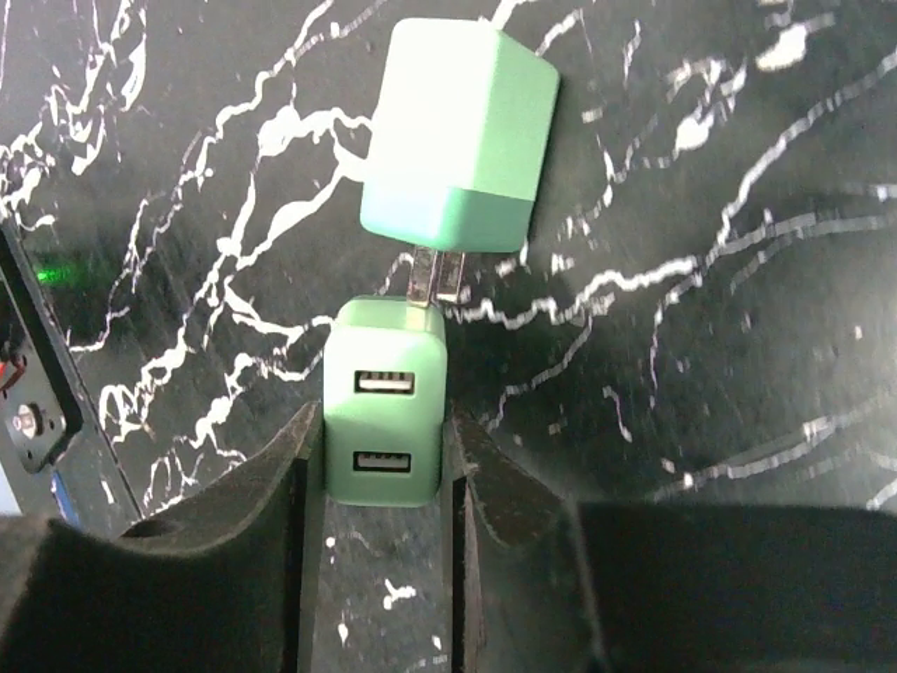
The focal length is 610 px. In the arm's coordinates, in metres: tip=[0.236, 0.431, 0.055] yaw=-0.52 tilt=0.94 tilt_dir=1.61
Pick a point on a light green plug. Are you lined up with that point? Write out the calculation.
Light green plug: at (386, 342)
Spot straight below the gripper: (461, 391)
Gap right in the image ≈ 0.013 m, ignoring height (the point only appears left of the landing spot because of the viewpoint)
Gap up in the image ≈ 0.020 m
Image right, in the arm's axes = (cos(yaw), sin(yaw)) = (cos(-0.52), sin(-0.52)) = (0.868, -0.497)
Image up, in the arm's axes = (-sin(yaw), cos(yaw)) = (0.497, 0.868)
Move = gap right * image right + gap up * image up = 0.013 * (0.868, -0.497) + 0.020 * (0.497, 0.868) = (0.021, 0.011) m
Target = tip + move = (0.236, 0.431) + (0.021, 0.011) = (0.257, 0.442) m
Distance to move = sqrt(0.021^2 + 0.011^2) = 0.024 m
Lined up (within 0.02 m)? 0.024 >= 0.02, so no
